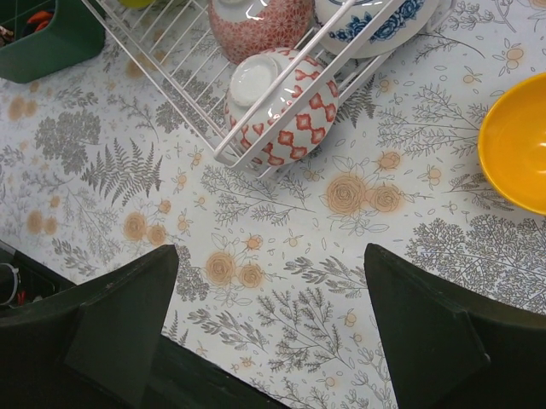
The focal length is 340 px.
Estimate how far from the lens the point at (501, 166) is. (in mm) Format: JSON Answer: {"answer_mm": 285}
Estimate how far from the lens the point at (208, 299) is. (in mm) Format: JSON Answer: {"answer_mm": 405}
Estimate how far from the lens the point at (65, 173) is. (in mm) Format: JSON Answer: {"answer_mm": 527}
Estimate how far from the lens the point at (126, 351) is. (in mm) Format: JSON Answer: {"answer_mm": 98}
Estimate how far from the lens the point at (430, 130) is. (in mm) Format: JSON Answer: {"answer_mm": 330}
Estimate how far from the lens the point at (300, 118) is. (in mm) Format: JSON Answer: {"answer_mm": 286}
